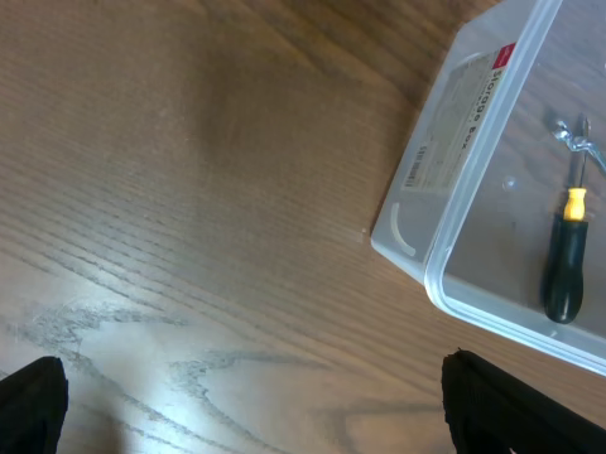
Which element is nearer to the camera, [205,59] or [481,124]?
[481,124]

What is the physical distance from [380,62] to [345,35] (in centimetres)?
2.9

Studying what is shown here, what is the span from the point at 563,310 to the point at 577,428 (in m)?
0.300

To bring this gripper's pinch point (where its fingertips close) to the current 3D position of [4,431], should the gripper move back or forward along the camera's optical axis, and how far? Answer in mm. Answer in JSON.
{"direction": "back", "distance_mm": 29}

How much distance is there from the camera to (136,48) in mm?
233

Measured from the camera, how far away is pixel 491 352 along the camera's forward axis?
0.328 metres

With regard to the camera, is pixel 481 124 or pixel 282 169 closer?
pixel 481 124

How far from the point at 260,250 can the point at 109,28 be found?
0.161m

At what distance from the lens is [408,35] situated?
0.898ft

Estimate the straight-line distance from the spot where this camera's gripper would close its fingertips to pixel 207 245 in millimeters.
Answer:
176

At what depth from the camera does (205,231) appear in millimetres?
259

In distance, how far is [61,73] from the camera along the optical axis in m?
0.225

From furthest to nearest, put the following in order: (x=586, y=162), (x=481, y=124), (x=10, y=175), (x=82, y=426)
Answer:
(x=586, y=162) → (x=82, y=426) → (x=10, y=175) → (x=481, y=124)

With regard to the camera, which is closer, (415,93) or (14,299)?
(14,299)

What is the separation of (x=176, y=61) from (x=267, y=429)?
255 millimetres

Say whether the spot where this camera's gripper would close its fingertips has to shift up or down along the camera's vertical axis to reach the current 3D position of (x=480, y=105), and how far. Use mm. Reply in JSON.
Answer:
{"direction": "up", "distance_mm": 93}

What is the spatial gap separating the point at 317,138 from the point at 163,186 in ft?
0.338

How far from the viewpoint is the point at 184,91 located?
24.4 cm

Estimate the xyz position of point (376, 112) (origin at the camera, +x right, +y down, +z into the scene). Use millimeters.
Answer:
(48, -76, 276)

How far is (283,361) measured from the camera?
286 mm

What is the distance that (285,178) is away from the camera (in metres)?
0.267

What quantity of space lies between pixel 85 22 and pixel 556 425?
272mm

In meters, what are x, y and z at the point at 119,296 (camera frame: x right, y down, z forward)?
(-0.117, 0.045, 0.251)

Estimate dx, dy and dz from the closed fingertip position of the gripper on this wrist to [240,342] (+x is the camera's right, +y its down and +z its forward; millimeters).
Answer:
(-34, 45, 181)

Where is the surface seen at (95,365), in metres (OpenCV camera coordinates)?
(-0.134, 0.089, 0.253)

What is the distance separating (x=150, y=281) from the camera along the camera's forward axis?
0.836ft

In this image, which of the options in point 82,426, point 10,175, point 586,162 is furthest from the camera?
point 586,162
